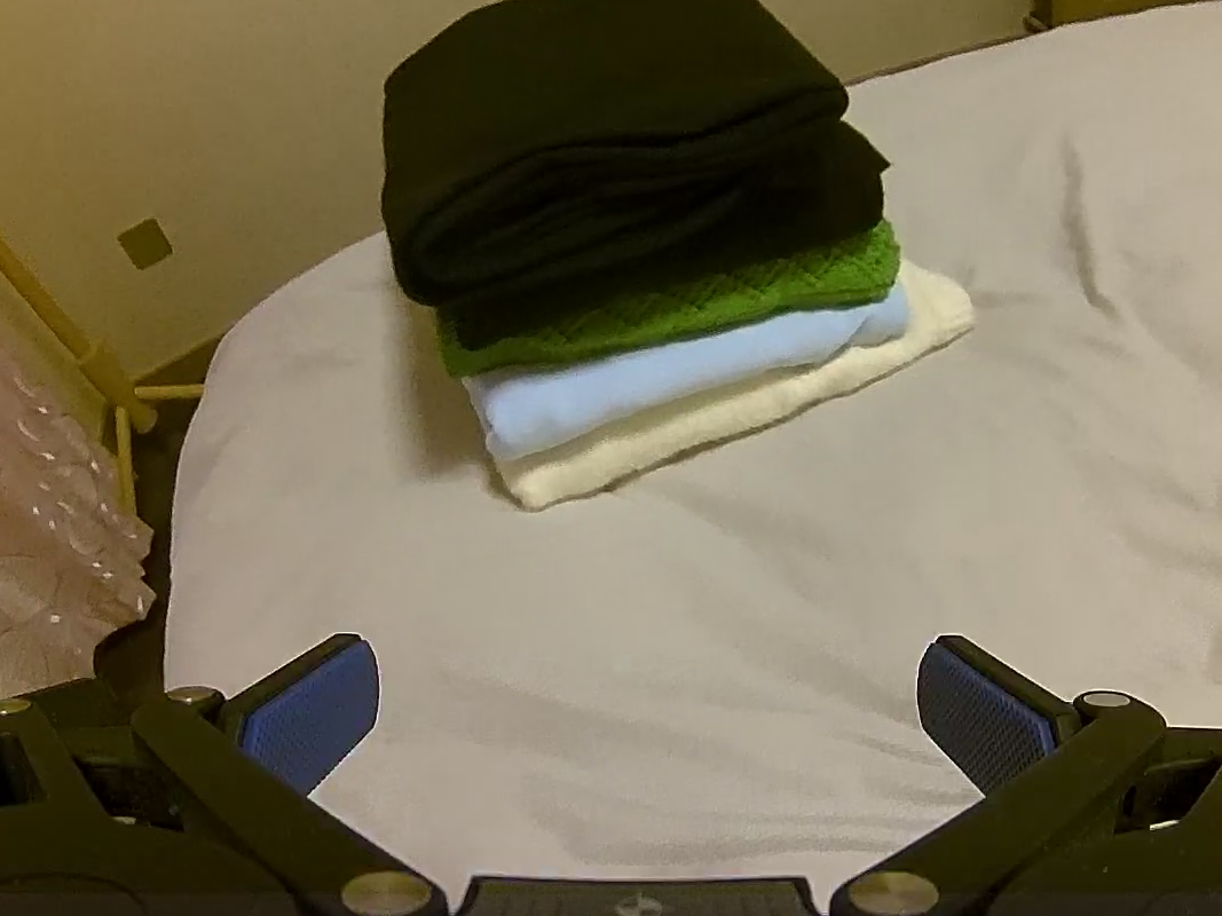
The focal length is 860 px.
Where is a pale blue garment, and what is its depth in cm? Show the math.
Pixel: (531, 411)
Endpoints: (481, 420), (907, 325)
Span in the image = √((907 − 481)² + (420 − 325)²) = 436 px
Actual span ≈ 27.6 cm
Distance = focal length × actual span / span in the image = 860 × 27.6 / 436 = 54.4 cm
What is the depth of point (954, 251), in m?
0.594
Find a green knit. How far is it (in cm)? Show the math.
Pixel: (856, 271)
Endpoints: (441, 351), (899, 257)
Span in the image = √((899 − 441)² + (351 − 257)²) = 468 px
Actual span ≈ 28.2 cm
Distance = focal length × actual span / span in the image = 860 × 28.2 / 468 = 51.8 cm
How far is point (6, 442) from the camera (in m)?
1.003
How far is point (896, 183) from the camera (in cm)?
64.3
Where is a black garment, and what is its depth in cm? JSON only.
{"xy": [627, 148], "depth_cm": 39.1}
